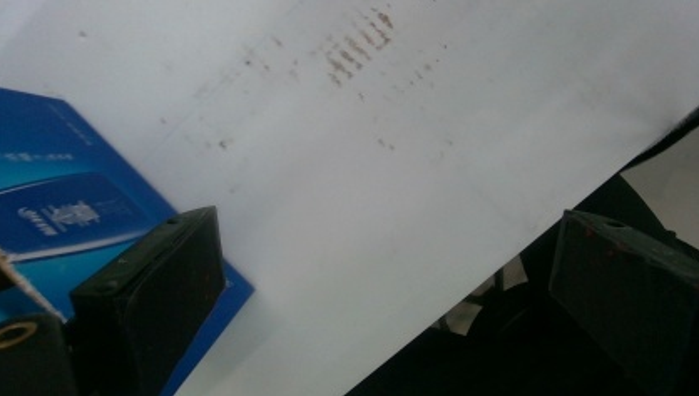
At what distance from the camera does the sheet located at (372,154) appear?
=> I'd say 346 mm.
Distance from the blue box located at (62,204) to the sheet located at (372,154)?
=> roughly 242 mm
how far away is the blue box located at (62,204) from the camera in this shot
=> Somewhere near 239 mm.
